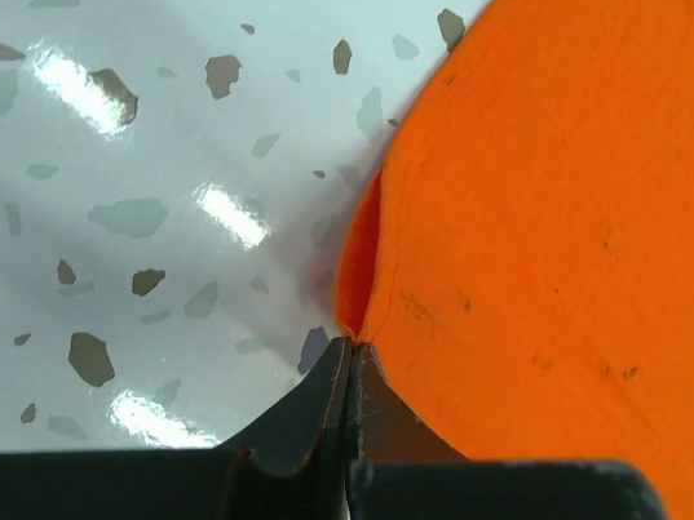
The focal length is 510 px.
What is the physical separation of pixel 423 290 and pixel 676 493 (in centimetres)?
29.7

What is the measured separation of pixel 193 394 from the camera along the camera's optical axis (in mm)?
201

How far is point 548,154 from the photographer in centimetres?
26.3

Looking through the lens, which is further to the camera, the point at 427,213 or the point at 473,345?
the point at 473,345

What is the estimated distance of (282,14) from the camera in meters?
0.198

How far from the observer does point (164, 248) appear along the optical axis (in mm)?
190

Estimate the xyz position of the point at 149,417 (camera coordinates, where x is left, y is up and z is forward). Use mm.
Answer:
(75, -60, 195)

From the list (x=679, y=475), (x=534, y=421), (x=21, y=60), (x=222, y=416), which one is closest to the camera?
(x=21, y=60)

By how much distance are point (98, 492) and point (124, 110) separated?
6.77 inches

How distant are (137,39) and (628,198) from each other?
273mm

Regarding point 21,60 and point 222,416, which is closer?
point 21,60

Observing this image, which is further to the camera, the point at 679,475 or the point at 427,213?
the point at 679,475

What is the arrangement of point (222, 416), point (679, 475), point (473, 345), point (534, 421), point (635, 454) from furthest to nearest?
point (679, 475) → point (635, 454) → point (534, 421) → point (473, 345) → point (222, 416)

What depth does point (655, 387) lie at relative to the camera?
1.088 ft

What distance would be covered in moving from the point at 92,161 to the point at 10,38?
4.2 centimetres

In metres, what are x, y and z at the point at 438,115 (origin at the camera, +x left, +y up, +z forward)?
(-0.043, 0.067, 0.233)

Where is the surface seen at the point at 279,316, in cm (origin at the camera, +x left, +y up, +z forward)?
(2.8, -2.4, 21.2)

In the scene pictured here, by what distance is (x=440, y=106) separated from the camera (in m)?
0.232

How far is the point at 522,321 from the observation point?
0.271 meters

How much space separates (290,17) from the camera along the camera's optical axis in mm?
199

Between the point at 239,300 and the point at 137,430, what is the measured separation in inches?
2.42

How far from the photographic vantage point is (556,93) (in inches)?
10.26

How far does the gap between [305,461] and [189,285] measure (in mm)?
141
